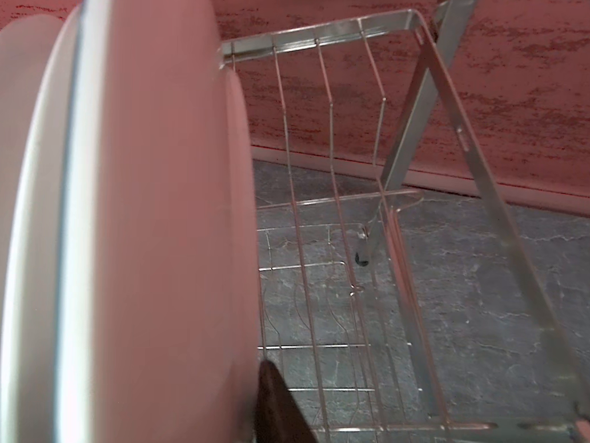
the depth at the surface at (283,437) in inches?
Answer:
3.0 inches
Does the surface at (472,60) lie farther from the camera than the surface at (440,307)? True or false?
Answer:
false
Find how much deeper the surface at (445,299) is than the surface at (285,48) in this image. Use inches.
Answer:
11.1 inches
